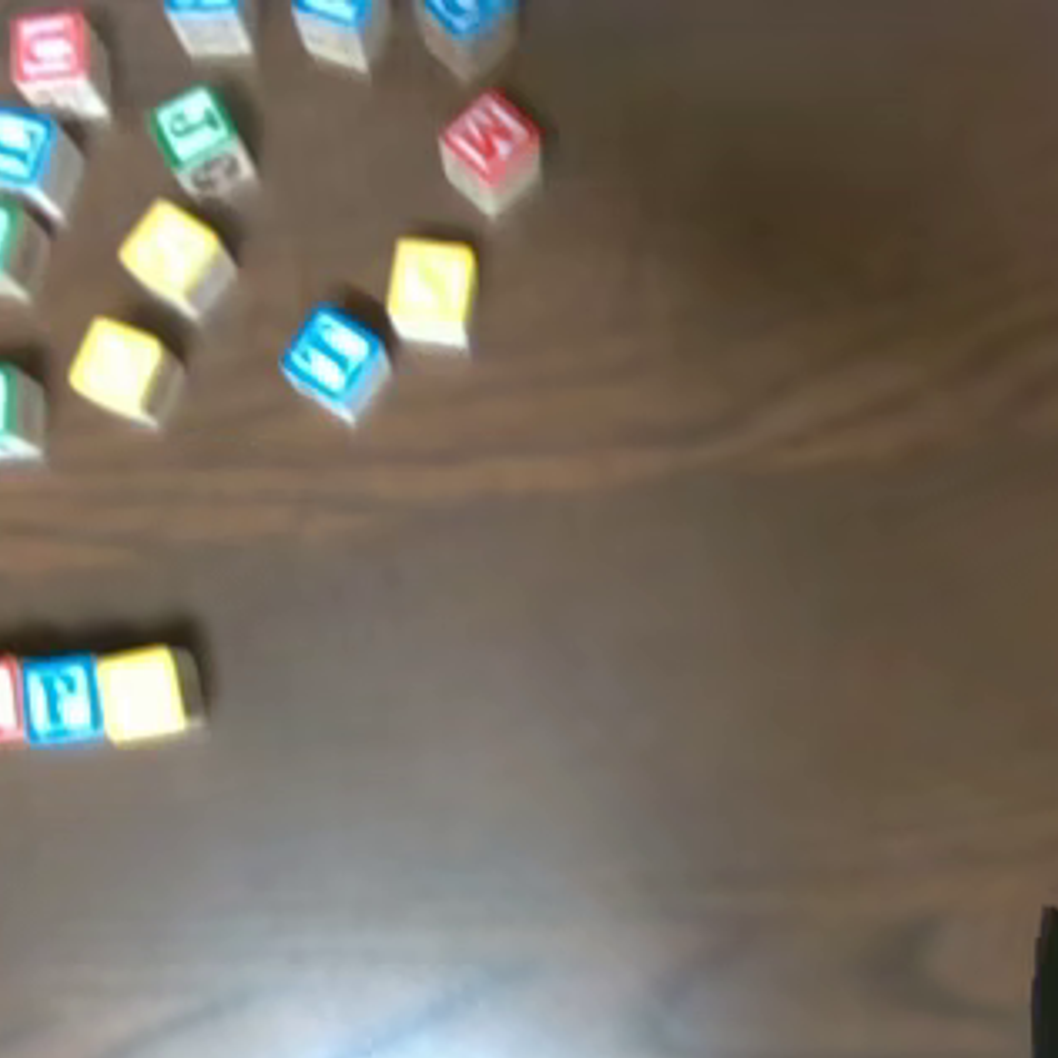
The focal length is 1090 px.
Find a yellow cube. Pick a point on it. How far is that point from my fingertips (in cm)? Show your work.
Where the fingertips would meet: pixel (465, 996), depth ≈ 9.5 cm
Yellow cube: pixel (436, 266), depth ≈ 42.4 cm
Ahead = object depth - fingertip depth = 42.4 - 9.5 = 32.9 cm
Right of the fingertips ≈ -1.2 cm
Down from the fingertips ≈ -16.4 cm
Straight-line distance = √(ahead² + right² + down²) = √(32.9² + (-1.2)² + (-16.4)²) = 36.8 cm
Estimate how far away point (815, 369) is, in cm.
44.0
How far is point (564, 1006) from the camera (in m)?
0.420
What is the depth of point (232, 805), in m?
0.437
